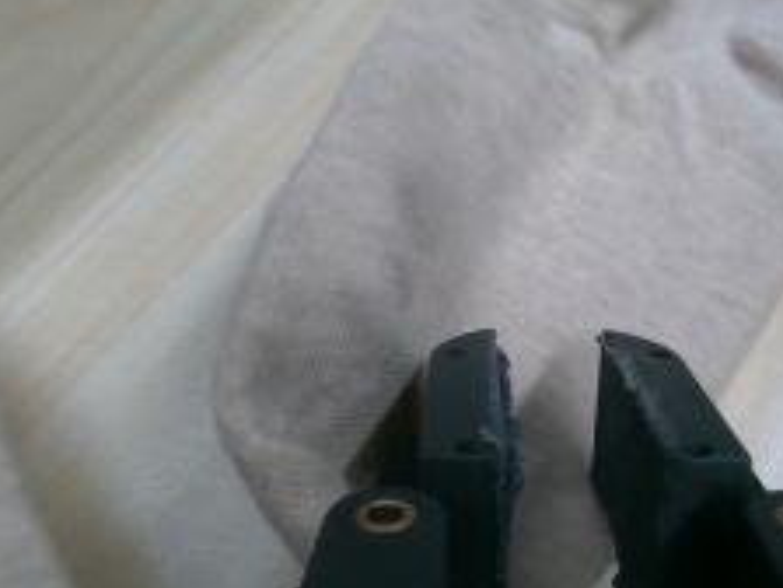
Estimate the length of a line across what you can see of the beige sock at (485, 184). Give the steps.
Actual span ≈ 8.1 cm
Edges: (339, 95), (748, 345)
Apparent span = √((748 − 339)² + (345 − 95)²) = 479 px
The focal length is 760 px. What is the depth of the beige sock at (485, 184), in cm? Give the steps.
Depth = focal length × actual span / apparent span = 760 × 8.1 / 479 = 12.9 cm
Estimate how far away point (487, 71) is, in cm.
13.2
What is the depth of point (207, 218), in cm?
12.9
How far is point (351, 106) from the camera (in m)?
0.12
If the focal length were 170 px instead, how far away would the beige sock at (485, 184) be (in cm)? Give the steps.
Depth = focal length × actual span / apparent span = 170 × 8.1 / 479 = 2.9 cm
